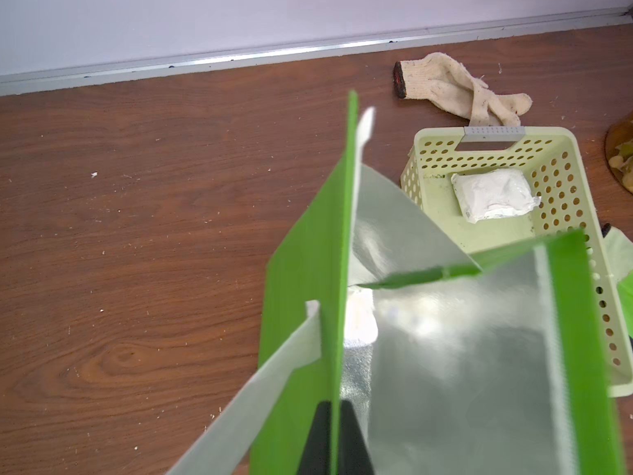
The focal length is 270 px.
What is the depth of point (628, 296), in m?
0.380
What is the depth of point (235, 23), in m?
0.413
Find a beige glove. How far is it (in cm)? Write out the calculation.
Position in the image: (456, 88)
Endpoints: (394, 65), (523, 114)
Span in pixels = sqrt((523 - 394)**2 + (114 - 65)**2) = 138 px
Real span ~ 21.5 cm
Distance = focal length * real span / span in pixels = 270 * 21.5 / 138 = 42.1 cm
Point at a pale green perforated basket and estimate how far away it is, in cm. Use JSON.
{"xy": [563, 169], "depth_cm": 35.4}
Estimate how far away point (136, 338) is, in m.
0.340
